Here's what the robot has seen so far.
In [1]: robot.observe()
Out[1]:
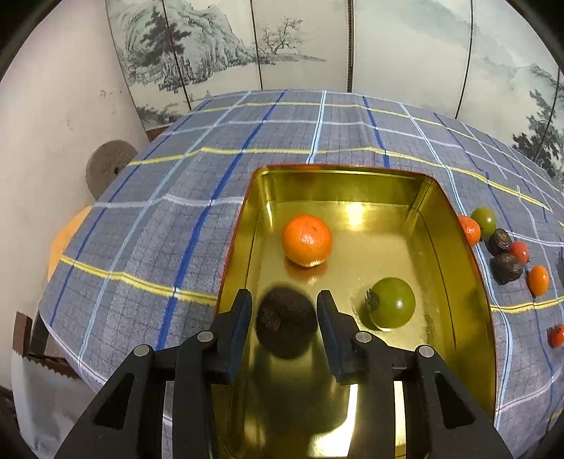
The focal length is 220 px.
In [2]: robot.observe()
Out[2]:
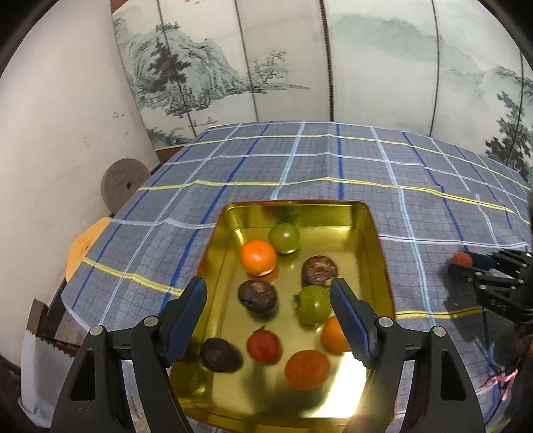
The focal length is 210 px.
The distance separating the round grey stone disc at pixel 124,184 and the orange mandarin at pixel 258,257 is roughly 61 inches.
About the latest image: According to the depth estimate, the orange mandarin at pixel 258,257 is 8 inches from the camera.
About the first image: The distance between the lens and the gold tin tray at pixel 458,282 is 5 inches.
